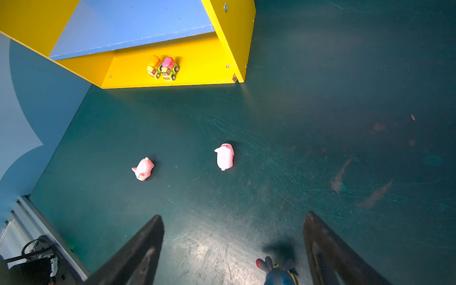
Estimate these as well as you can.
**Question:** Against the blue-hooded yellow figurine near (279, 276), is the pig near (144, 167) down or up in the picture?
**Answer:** up

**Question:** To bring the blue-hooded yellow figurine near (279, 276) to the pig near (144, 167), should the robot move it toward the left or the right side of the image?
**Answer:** left

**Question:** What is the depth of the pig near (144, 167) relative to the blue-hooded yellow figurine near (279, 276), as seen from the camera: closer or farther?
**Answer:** farther

